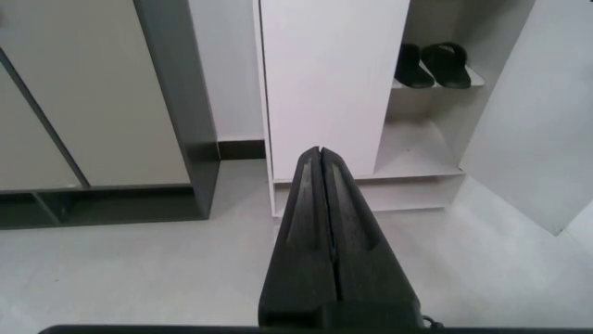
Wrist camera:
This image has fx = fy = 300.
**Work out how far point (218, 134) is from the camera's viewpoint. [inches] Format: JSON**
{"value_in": 42.1}

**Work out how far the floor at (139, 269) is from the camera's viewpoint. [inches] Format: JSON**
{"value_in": 31.7}

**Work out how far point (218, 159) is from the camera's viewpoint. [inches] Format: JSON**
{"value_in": 42.2}

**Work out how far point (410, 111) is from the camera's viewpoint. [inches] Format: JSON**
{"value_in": 40.0}

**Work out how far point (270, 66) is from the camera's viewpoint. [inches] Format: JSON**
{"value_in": 23.6}

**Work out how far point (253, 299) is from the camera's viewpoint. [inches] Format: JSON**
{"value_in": 29.3}

